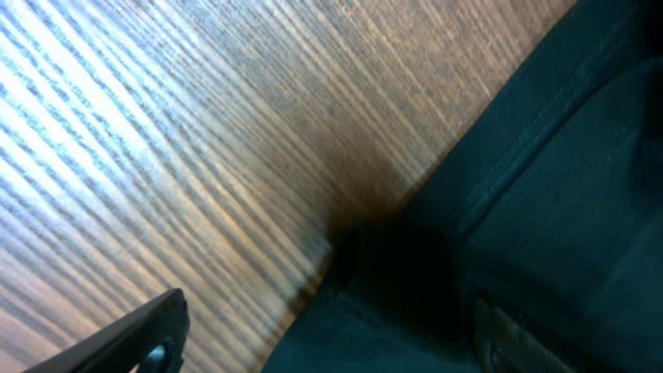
### How far ahead of the fingertips, along the gripper's axis, is the black fabric @ <528, 228>? Tell me briefly.
Still 1.1 inches.

### Does the black fabric @ <528, 228> lie on the left-hand or right-hand side of the gripper? Tell me briefly.
Looks like right.

